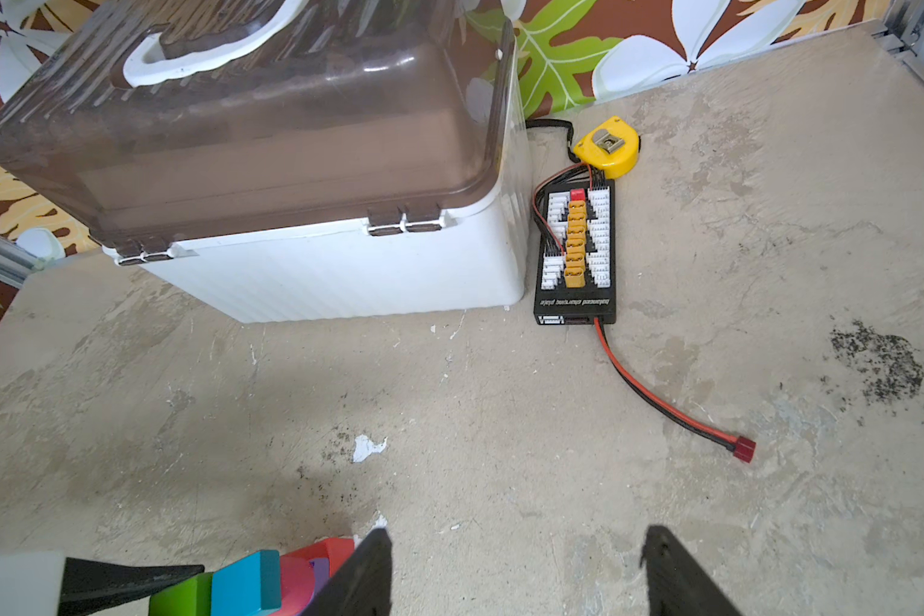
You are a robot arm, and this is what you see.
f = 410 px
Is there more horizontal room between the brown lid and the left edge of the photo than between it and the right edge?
no
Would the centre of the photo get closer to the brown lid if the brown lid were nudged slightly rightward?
yes
